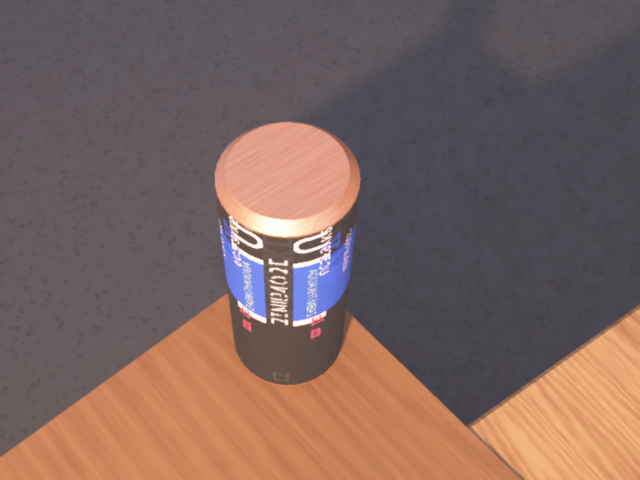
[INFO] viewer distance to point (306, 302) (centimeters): 33
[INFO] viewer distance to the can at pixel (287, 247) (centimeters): 30
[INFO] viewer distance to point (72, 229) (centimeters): 132
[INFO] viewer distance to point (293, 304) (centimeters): 33
